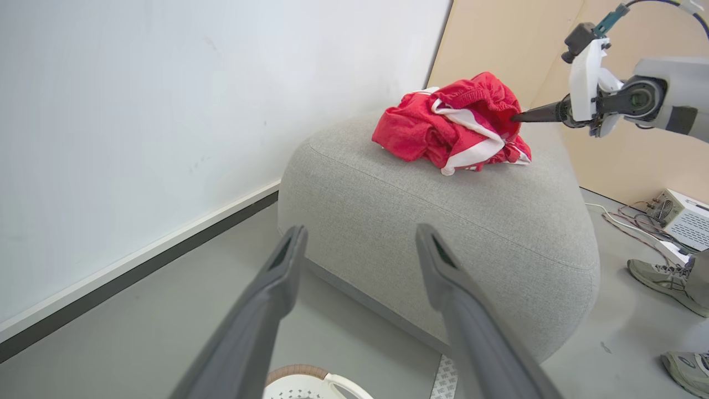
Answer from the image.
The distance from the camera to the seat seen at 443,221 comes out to 404 mm.
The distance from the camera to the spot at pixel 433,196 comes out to 419 mm.
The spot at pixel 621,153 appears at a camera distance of 1312 mm.
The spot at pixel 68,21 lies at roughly 308 mm from the camera.
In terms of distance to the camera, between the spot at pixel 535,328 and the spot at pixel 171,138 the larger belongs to the spot at pixel 171,138.
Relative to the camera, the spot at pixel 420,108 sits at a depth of 406 mm.
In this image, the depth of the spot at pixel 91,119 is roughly 377 mm.
